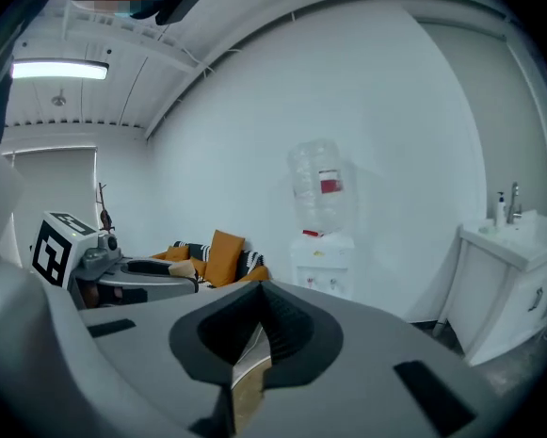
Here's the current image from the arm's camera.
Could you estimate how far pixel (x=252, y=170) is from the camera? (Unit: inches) 43.2 in
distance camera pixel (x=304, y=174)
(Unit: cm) 65.7 cm
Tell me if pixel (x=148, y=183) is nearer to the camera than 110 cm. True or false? false
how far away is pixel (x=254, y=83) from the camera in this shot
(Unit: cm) 92.5 cm
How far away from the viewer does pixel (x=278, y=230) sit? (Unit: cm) 108.2 cm
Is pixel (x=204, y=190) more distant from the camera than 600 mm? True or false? true
